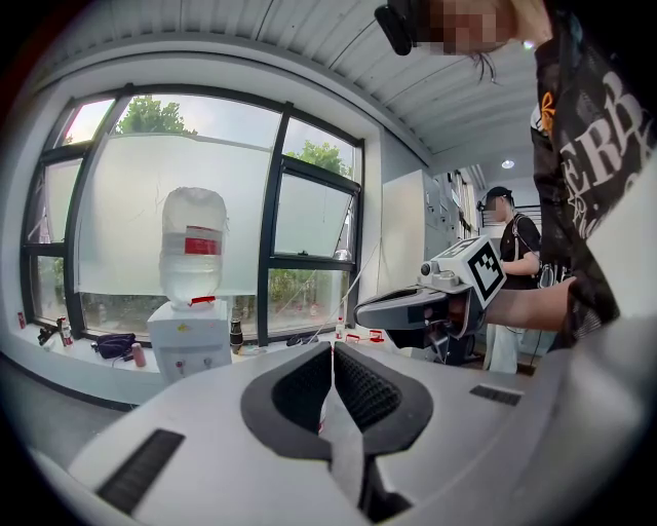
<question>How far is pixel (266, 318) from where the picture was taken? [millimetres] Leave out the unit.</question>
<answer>1100</answer>
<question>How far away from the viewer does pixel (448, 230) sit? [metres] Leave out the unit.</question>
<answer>1.280</answer>
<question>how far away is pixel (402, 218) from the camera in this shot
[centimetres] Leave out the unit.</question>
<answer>117.4</answer>
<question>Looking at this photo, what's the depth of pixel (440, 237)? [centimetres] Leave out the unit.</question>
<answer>117.8</answer>
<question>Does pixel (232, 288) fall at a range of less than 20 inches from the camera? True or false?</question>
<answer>False</answer>
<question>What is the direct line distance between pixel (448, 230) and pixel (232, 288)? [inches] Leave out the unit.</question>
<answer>76.6</answer>
